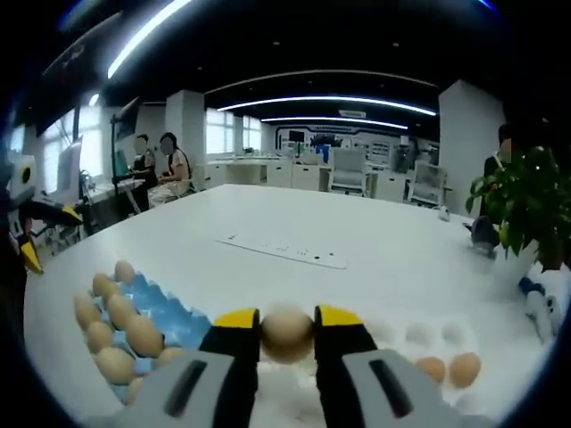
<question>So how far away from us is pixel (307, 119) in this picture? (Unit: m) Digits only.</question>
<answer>5.294</answer>
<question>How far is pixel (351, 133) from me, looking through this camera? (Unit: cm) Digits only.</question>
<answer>535.3</answer>
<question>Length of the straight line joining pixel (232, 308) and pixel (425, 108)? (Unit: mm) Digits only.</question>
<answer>5509</answer>
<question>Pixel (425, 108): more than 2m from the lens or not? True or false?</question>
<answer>True.</answer>
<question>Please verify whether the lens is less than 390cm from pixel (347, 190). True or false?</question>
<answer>True.</answer>
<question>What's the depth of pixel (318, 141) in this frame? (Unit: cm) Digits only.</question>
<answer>510.7</answer>
